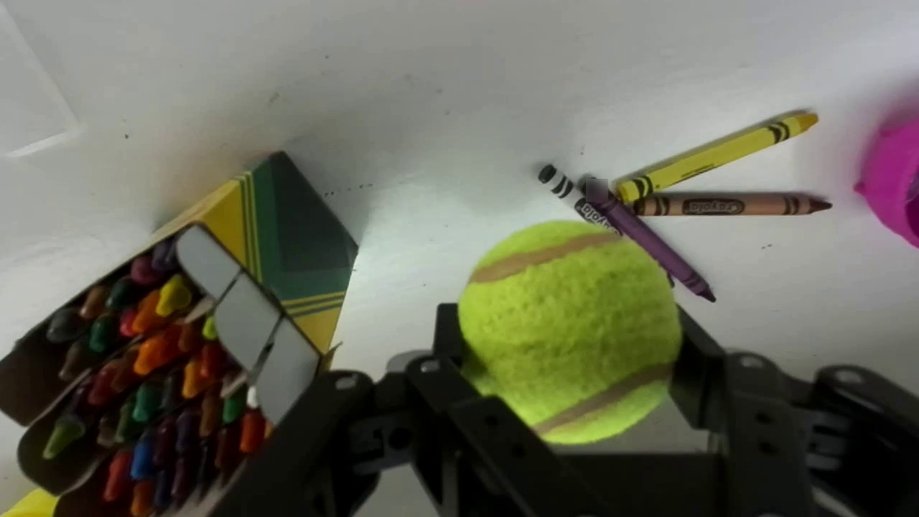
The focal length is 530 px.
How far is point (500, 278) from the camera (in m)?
0.149
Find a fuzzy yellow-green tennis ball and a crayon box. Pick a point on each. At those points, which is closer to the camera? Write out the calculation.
Fuzzy yellow-green tennis ball: at (570, 309), depth ~ 13.8 cm
Crayon box: at (287, 237), depth ~ 19.5 cm
Comparison: 13.8 < 19.5
Closer to the camera: fuzzy yellow-green tennis ball
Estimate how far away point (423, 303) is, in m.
0.272
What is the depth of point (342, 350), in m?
0.282
